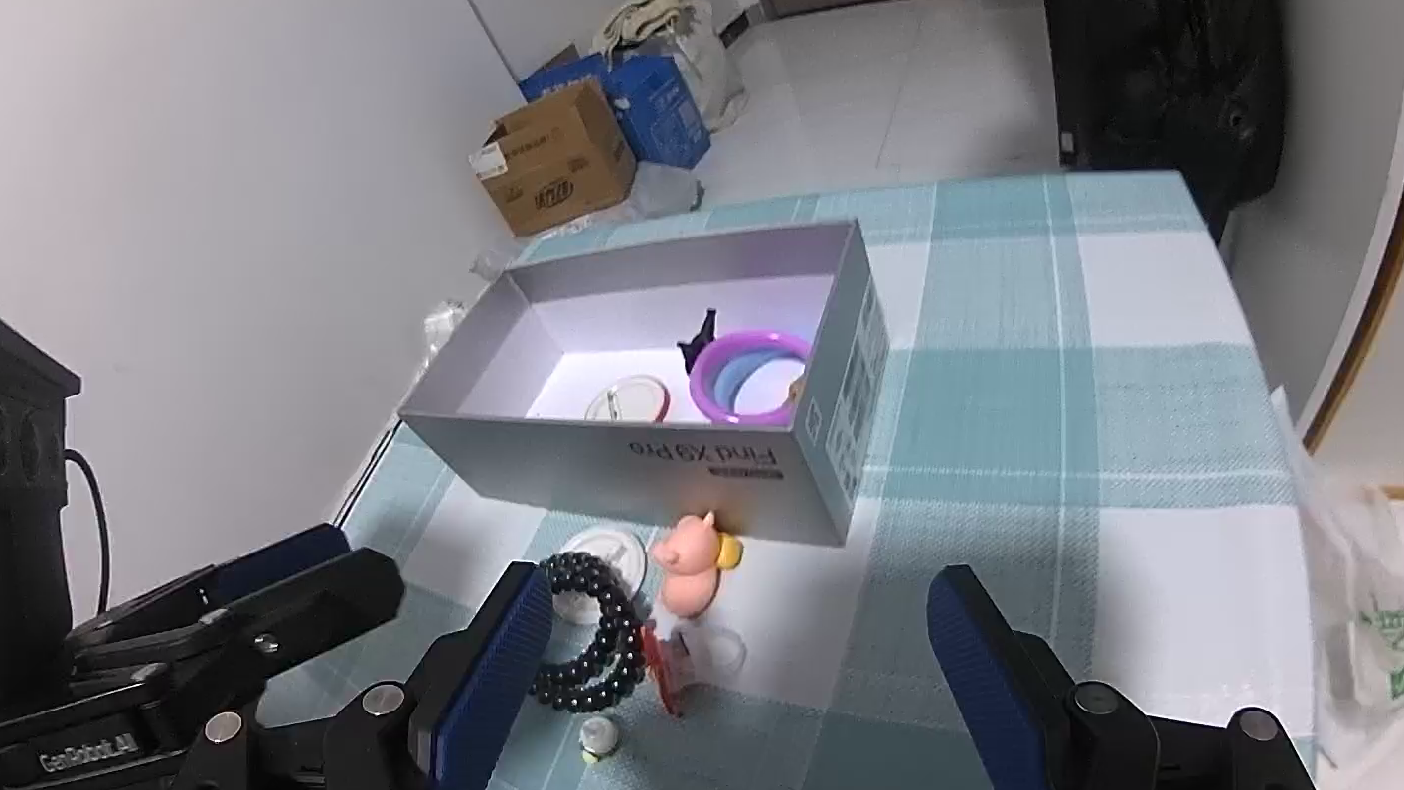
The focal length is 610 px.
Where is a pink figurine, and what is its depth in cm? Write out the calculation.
Position in the image: (696, 548)
Opposite edges: (660, 597), (724, 532)
Size in pixels = sqrt((724 - 660)^2 + (597 - 532)^2) = 91 px
Actual size ≈ 3.2 cm
Depth = focal length * actual size / size in pixels = 610 * 3.2 / 91 = 21.5 cm
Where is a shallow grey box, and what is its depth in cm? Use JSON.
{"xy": [557, 328], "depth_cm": 31.2}
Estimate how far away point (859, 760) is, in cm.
14.9
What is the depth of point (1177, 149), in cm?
33.6
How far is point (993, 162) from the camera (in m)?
1.05
